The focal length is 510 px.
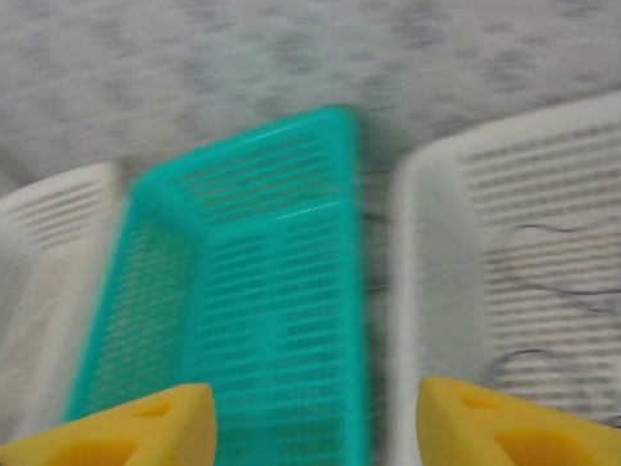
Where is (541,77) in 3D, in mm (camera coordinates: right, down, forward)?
(192, -129, 412)

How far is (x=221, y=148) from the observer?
52.3 cm

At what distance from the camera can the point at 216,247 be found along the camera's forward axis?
0.59 m

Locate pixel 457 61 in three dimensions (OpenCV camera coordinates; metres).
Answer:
(0.124, -0.145, 0.419)

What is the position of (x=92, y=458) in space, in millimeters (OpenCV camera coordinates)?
(-31, 32, 73)

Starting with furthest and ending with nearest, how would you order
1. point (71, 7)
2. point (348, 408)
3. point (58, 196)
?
1. point (58, 196)
2. point (71, 7)
3. point (348, 408)

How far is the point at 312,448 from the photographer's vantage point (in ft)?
1.38

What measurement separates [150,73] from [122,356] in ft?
0.94

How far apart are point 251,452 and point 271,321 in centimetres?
12.0

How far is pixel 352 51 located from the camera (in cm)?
43.5

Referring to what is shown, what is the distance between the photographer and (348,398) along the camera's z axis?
320 mm

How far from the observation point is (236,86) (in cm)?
50.9

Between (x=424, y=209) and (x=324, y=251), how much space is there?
0.16 metres

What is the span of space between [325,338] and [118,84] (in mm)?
356

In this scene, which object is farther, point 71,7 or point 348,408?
point 71,7

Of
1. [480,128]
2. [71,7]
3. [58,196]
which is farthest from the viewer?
[58,196]

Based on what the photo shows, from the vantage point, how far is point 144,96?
1.835 feet

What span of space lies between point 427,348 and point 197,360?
275mm

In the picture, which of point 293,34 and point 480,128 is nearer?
point 480,128

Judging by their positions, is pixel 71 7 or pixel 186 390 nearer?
pixel 186 390

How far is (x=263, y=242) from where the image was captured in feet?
1.86

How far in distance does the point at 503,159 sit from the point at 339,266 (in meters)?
0.19

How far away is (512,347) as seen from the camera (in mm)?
388
